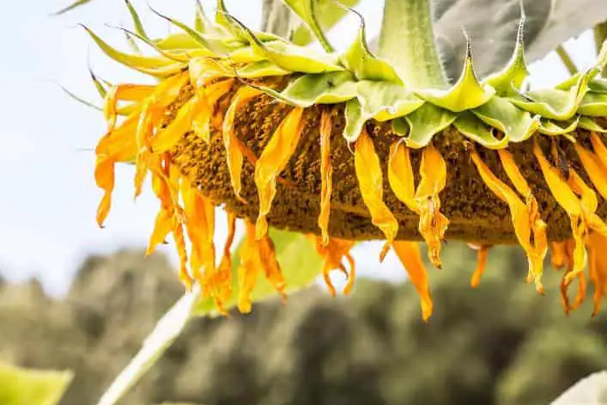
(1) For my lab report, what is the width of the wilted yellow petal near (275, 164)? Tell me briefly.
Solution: The wilted yellow petal near (275, 164) measures 1.0 cm across.
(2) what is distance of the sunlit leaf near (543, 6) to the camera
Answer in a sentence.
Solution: The camera's distance to the sunlit leaf near (543, 6) comes out to 73.3 cm.
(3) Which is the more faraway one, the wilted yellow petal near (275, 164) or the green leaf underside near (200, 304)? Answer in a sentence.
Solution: Depth comparison of the wilted yellow petal near (275, 164) and the green leaf underside near (200, 304): the farther is the green leaf underside.
